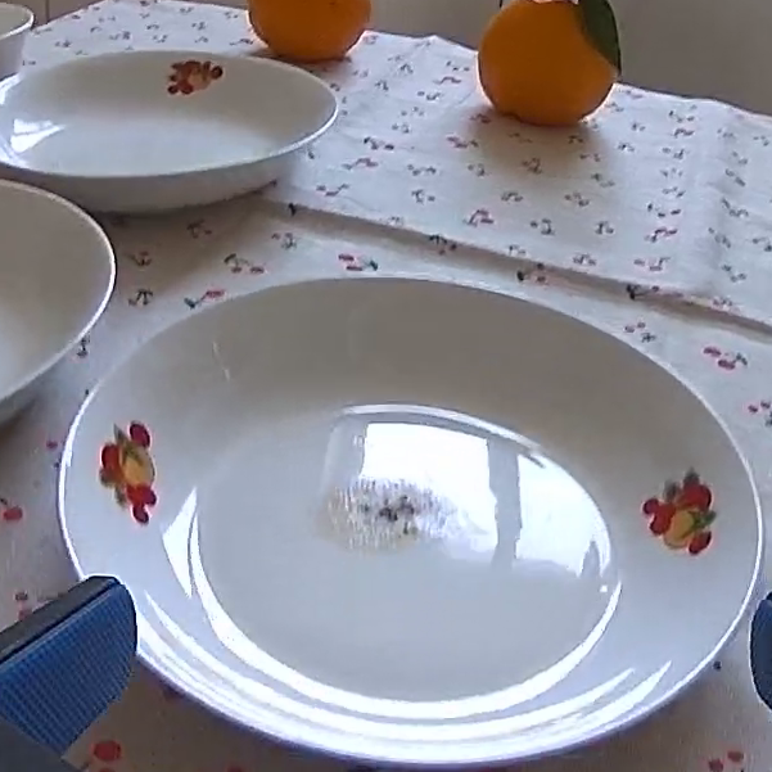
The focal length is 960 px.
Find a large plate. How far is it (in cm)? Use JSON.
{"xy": [389, 519], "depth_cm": 26.4}
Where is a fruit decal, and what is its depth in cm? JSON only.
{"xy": [682, 519], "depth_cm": 25.9}
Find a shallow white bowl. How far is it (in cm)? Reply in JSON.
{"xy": [126, 130], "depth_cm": 48.2}
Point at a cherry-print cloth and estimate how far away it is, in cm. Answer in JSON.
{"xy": [689, 229], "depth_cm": 44.5}
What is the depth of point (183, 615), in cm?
22.3
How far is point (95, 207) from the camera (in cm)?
38.1
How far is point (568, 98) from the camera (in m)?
0.528
